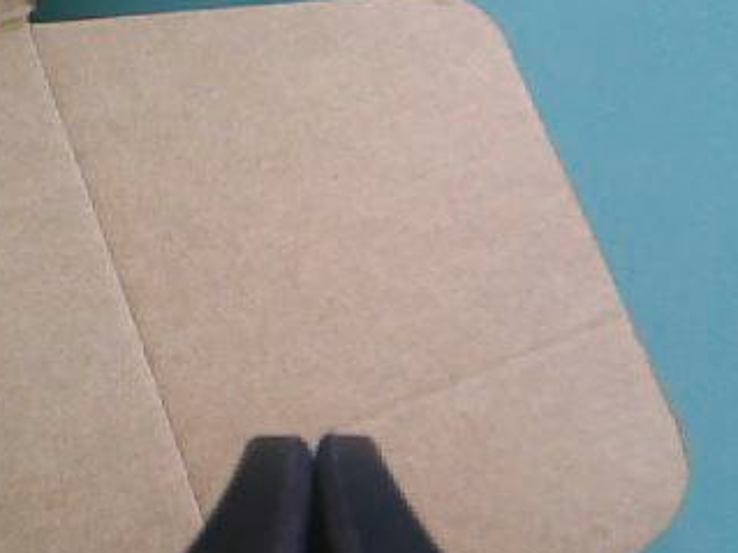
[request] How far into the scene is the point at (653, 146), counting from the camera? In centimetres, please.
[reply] Around 28.7 centimetres.
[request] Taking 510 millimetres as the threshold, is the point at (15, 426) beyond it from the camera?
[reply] No.
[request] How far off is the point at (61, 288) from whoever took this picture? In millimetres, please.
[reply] Around 262 millimetres.
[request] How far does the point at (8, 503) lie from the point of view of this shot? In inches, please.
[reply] Around 9.8 inches.
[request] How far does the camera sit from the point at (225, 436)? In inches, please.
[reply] Around 10.0 inches.
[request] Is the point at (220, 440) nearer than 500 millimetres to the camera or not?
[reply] Yes.
